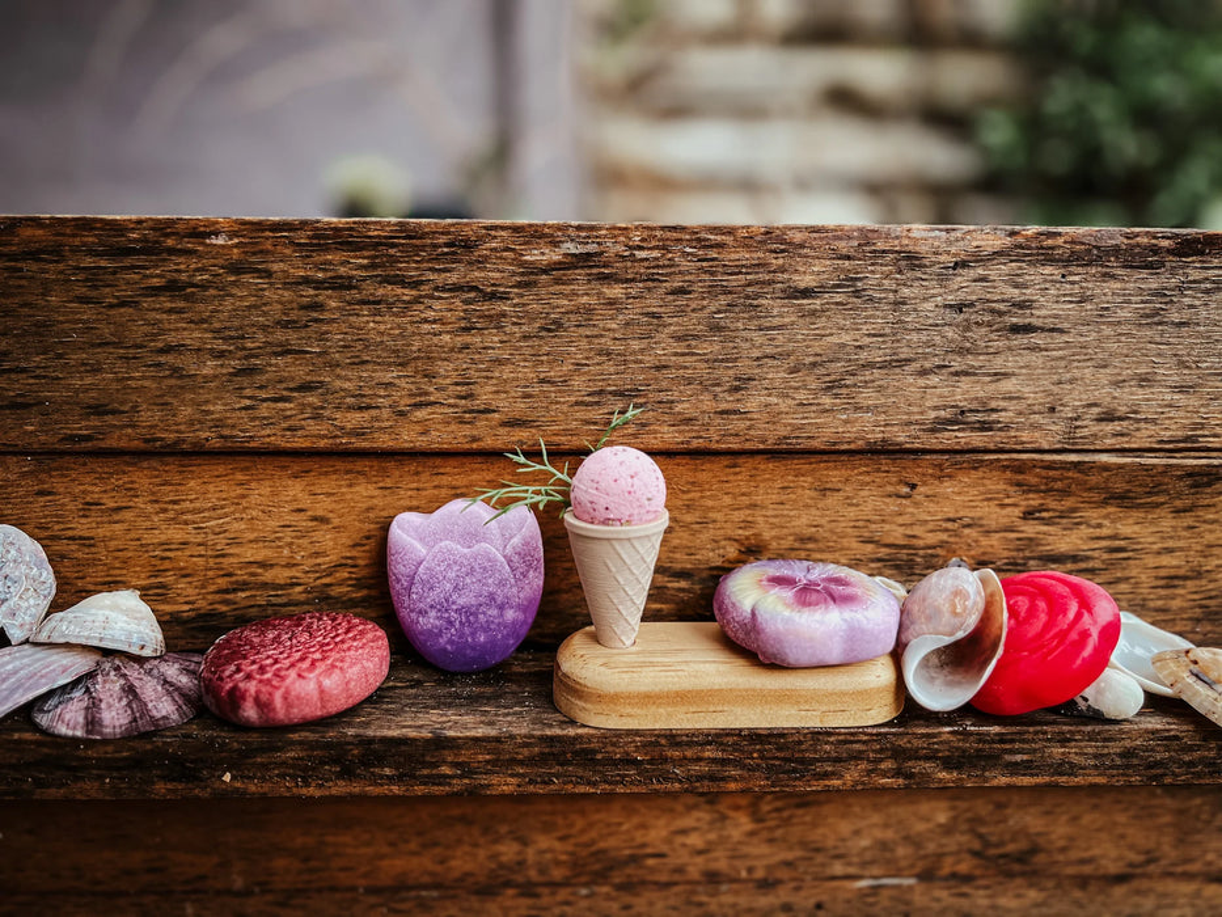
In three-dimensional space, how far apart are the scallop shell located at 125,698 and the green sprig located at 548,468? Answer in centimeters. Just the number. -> 17.5
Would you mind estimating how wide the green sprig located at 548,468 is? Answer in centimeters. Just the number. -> 3.1
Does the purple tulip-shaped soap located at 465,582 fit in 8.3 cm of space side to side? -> Yes
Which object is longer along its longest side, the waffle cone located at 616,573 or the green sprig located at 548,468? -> green sprig
